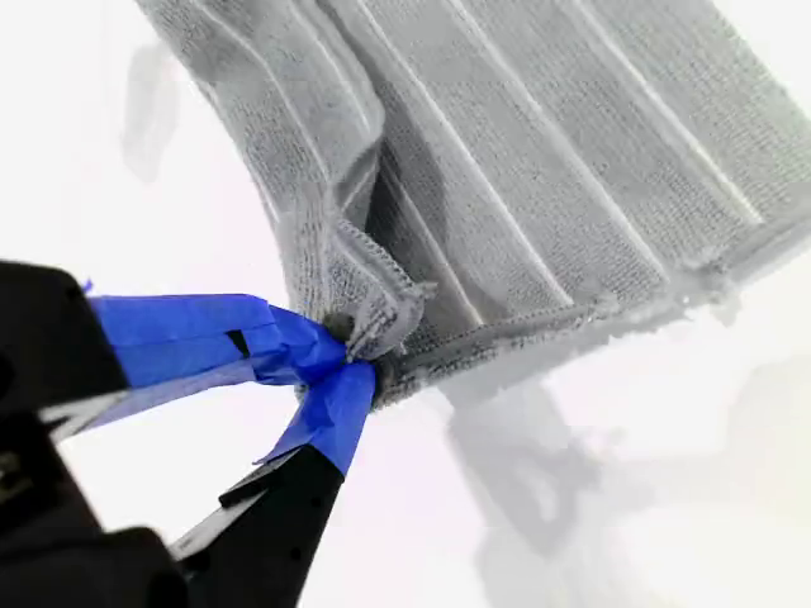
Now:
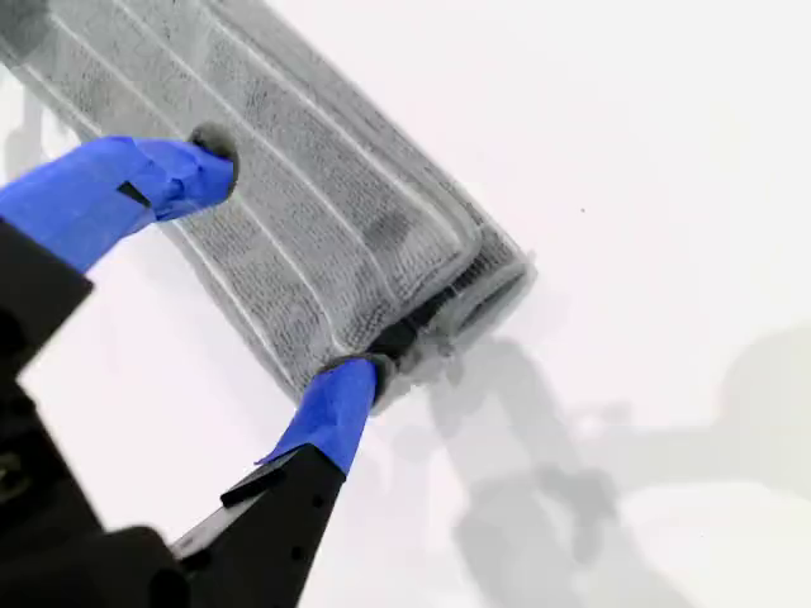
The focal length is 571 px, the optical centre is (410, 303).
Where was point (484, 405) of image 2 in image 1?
[727, 431]
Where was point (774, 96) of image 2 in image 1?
out of view
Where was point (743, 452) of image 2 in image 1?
out of view
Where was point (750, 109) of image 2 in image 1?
out of view
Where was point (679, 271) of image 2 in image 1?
out of view
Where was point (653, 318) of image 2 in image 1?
out of view
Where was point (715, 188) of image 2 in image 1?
out of view
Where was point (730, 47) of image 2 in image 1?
out of view
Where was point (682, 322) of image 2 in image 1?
out of view
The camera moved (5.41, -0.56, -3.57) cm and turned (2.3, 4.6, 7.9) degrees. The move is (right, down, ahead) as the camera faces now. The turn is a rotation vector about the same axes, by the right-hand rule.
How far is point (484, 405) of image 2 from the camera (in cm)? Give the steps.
In image 1: (727, 431)
Lens distortion: small
Corrected for the turn = (727, 431) rotated by (-2.3, -4.6, -7.9) degrees = (687, 409)
Parallax in x = 687 - 484 = 203 px
Pixels from centre = 687 - 410 = 277 px
Depth = (focal length × move right - pixels from centre × move ahead) / parallax = (571 × 5.41 - 277 × (-3.57)) / 203 = (3089.11 - (-988.89)) / 203 = 4078 / 203 = 20.1 cm
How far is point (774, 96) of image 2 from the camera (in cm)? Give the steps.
In image 1: out of view, so can't triangulate
Estimated depth ≈ 14.9 cm
